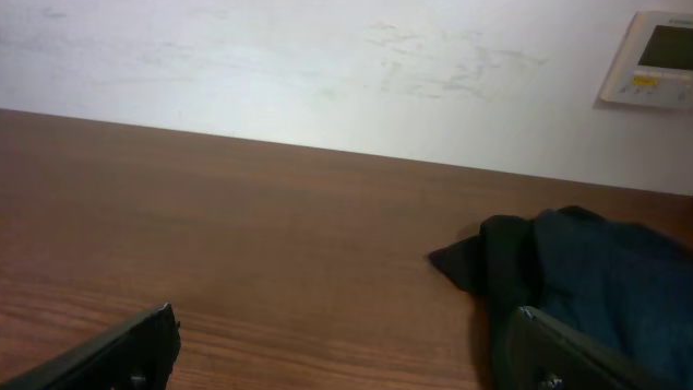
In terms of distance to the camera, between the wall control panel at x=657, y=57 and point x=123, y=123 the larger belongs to point x=123, y=123.
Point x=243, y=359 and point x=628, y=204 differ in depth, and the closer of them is point x=243, y=359.
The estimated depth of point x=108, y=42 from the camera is 56.6 cm.
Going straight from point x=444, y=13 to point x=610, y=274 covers 39.8 cm.
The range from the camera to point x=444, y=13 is 50.9 cm.
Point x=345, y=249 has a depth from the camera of 39.2 cm.
